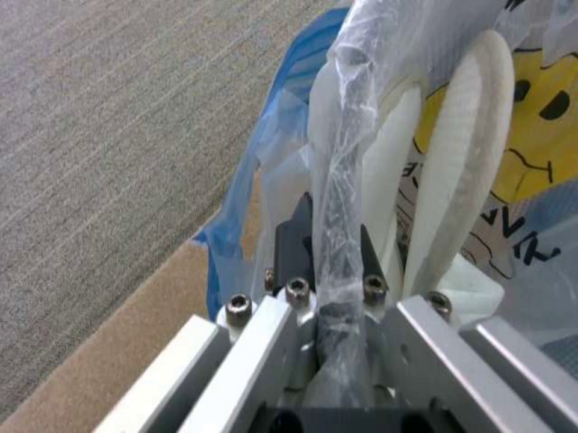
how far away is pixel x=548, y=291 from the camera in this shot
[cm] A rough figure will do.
20
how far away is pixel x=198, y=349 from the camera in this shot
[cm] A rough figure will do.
8
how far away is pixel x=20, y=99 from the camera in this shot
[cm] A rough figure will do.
65
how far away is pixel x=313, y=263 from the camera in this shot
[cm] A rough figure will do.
11
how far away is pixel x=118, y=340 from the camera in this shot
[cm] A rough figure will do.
44
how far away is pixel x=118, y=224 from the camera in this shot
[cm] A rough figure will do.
52
